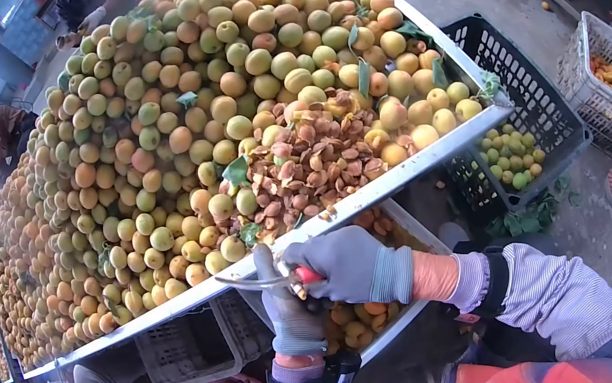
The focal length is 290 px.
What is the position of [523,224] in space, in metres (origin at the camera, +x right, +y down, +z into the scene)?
(0.653, 0.111, 0.674)

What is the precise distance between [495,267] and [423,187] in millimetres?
582

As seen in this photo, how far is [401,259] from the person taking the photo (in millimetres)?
265

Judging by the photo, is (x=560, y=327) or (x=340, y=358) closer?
(x=560, y=327)

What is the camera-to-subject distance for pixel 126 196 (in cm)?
46.1

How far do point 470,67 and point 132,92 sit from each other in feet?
1.85

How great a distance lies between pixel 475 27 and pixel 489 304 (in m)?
0.76

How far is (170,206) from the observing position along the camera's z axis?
19.67 inches

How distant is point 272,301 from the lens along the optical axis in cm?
29.1

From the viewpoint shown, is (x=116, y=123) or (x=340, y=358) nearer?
(x=340, y=358)

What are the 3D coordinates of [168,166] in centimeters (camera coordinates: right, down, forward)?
(-25.1, -4.2, 47.6)

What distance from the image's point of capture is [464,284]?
0.761 feet

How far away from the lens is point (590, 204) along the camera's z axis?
24.69 inches

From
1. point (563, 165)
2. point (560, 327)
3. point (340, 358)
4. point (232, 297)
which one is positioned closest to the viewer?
point (560, 327)

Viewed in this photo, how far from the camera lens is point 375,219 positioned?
62.0cm

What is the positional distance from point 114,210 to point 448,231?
2.634 ft

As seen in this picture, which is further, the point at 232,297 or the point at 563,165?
the point at 232,297

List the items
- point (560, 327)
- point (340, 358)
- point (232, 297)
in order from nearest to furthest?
point (560, 327) → point (340, 358) → point (232, 297)

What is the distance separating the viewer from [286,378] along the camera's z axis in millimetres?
269

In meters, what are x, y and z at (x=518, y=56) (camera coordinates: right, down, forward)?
(0.551, -0.353, 0.531)

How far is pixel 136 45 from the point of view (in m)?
0.41

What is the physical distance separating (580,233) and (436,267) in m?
0.87

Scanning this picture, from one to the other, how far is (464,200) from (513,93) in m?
0.36
